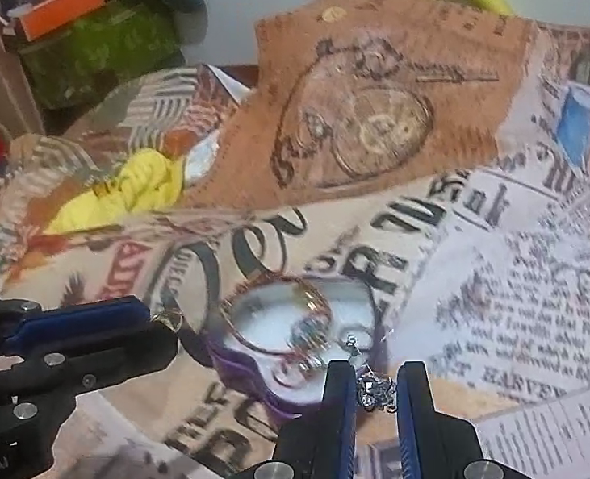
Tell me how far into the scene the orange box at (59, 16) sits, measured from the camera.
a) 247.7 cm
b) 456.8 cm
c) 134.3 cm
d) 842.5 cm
c
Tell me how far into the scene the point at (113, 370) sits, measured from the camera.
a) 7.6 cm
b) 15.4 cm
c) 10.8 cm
b
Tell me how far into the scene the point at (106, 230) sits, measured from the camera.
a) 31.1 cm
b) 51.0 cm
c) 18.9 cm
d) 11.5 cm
b
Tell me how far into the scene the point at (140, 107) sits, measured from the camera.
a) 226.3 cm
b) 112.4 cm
b
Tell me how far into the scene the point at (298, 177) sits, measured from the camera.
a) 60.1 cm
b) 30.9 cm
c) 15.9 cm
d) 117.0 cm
a
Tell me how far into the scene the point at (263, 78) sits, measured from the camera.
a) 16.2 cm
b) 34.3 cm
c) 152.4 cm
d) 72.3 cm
d
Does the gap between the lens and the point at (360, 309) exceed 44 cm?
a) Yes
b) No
b
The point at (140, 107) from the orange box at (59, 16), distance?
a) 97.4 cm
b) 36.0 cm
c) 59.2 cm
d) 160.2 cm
c
